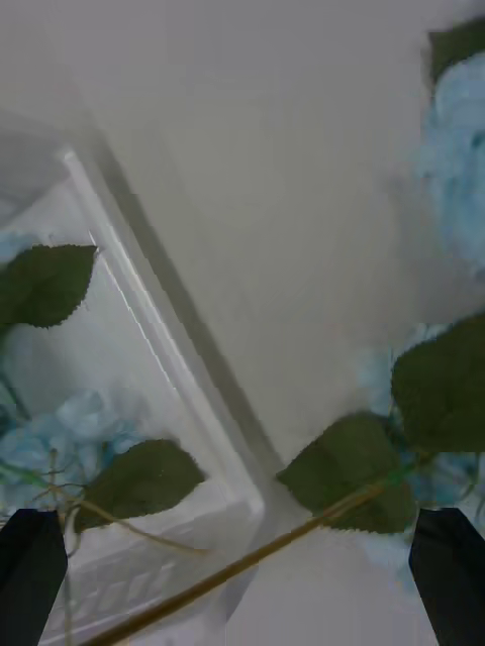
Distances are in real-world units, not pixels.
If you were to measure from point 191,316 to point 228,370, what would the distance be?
5.8 cm

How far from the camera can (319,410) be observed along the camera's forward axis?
331 mm

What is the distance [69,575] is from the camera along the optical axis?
1.287ft

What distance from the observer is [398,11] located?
0.938 ft

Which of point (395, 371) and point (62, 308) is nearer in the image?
point (395, 371)

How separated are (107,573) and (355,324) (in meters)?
0.31

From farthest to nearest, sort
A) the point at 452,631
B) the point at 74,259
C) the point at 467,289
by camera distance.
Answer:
the point at 74,259
the point at 467,289
the point at 452,631

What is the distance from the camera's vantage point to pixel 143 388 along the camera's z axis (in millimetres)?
353

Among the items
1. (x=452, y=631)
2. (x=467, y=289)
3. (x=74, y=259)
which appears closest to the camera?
(x=452, y=631)

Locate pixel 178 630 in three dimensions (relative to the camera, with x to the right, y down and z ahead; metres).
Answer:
(-0.038, 0.187, 0.238)

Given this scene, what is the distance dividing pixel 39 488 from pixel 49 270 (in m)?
0.18

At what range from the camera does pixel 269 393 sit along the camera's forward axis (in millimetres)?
339

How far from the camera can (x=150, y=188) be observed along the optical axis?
0.34 metres

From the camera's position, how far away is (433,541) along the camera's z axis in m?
0.09

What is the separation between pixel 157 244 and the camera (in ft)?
1.14

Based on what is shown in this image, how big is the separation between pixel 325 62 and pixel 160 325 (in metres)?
0.24

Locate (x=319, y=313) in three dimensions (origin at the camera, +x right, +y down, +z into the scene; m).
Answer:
(0.065, -0.008, 0.322)

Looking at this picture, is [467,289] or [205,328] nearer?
[467,289]

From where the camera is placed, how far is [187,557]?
0.30 meters

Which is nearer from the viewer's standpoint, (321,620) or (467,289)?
(467,289)

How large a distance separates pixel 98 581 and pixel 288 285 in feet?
1.02

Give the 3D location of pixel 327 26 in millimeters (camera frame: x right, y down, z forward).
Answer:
(67, -226, 298)

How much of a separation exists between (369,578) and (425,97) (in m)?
0.39
